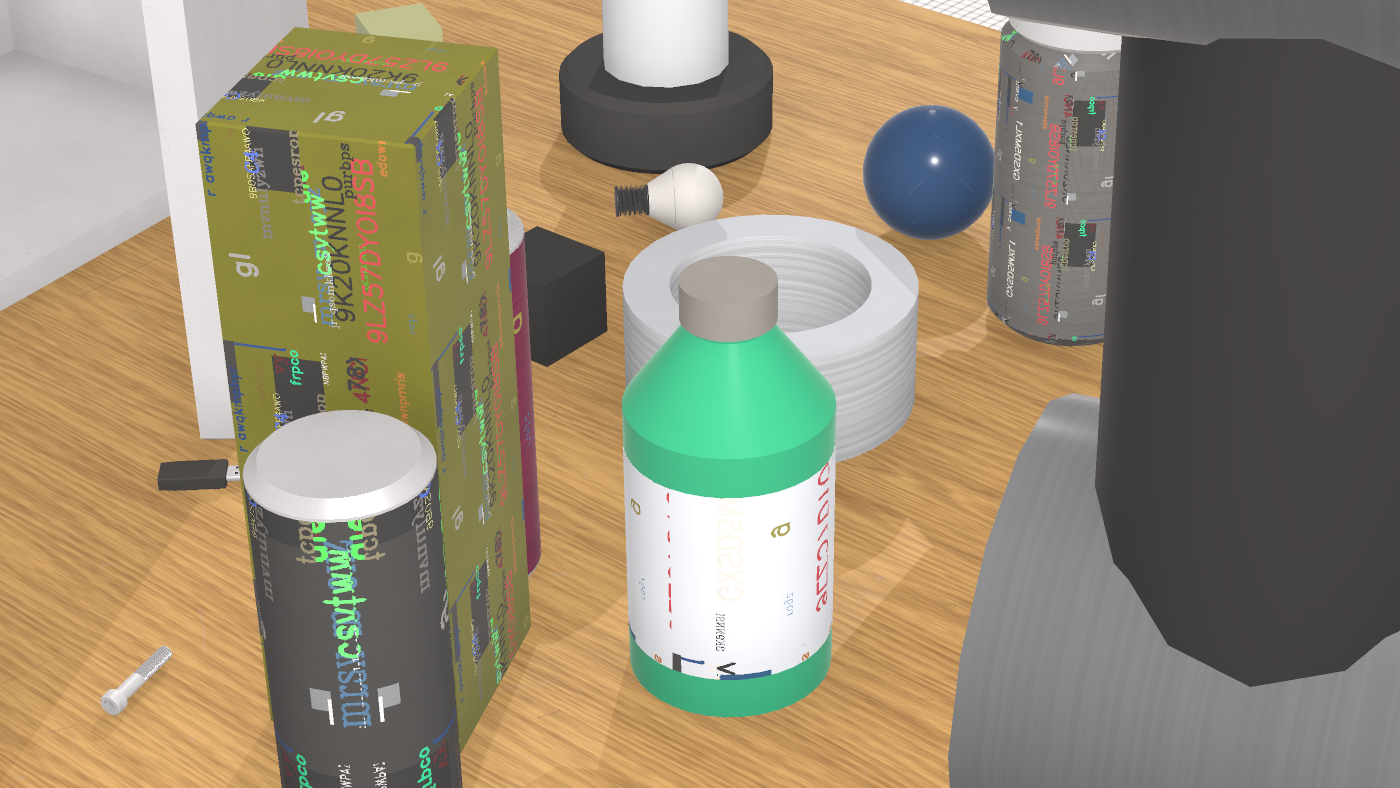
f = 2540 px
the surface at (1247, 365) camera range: 48.1cm
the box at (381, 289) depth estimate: 71.3cm
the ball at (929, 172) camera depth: 104.8cm
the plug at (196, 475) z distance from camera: 92.4cm
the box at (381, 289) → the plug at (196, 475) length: 23.9cm
